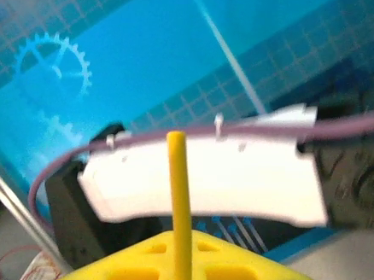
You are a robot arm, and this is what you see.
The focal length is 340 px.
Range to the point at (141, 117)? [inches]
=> It's roughly 26.1 inches from the lens.
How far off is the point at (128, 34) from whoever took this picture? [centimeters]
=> It's 61.1 centimeters away.
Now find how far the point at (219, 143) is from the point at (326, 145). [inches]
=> Close to 2.6 inches.
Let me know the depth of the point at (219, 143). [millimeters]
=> That's 215 millimeters.
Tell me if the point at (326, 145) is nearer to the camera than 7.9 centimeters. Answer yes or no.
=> No.
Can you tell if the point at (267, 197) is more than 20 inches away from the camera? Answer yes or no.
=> No.
